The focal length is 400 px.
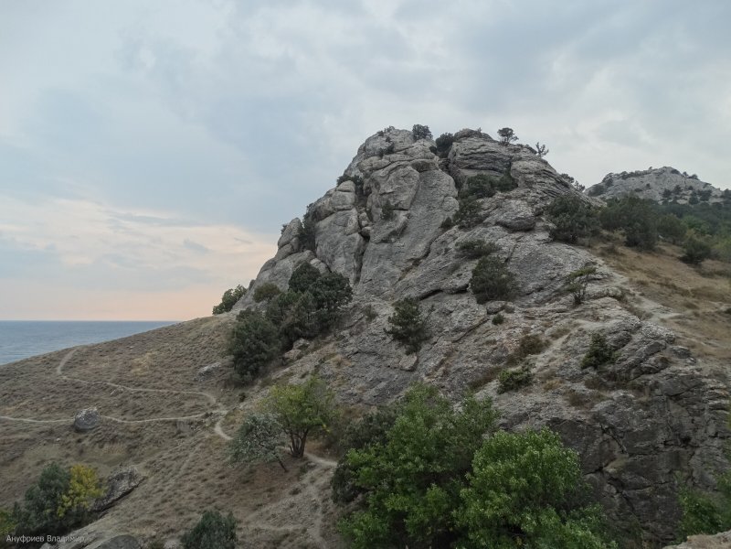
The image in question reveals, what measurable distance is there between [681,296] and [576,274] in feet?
27.5

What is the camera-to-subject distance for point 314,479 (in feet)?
99.7

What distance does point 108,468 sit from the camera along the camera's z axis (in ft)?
131

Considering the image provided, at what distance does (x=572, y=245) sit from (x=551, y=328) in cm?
1926

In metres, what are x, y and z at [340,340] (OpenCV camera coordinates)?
(-3.09, 8.15, 49.78)

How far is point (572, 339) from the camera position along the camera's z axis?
29.5m

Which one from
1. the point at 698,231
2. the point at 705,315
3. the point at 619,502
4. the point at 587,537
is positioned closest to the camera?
the point at 587,537

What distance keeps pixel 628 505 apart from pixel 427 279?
3441 centimetres

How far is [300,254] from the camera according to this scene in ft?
246

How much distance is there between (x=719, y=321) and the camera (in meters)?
29.2

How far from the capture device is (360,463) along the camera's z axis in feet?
73.9

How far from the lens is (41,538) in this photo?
30078 mm

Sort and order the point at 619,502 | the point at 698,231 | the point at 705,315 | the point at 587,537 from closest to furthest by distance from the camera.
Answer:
1. the point at 587,537
2. the point at 619,502
3. the point at 705,315
4. the point at 698,231

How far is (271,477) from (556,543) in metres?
23.8

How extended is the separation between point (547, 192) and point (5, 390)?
84803mm

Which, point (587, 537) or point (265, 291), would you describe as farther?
point (265, 291)

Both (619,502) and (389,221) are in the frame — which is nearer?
(619,502)

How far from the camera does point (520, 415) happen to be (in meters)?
24.4

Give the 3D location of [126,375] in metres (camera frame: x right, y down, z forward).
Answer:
(-34.21, 14.46, 57.97)

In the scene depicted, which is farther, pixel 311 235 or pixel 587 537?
pixel 311 235

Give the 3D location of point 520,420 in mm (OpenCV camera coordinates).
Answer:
(9241, 8696, 24156)

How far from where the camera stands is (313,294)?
55.9 meters

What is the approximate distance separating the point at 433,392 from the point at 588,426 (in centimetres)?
913
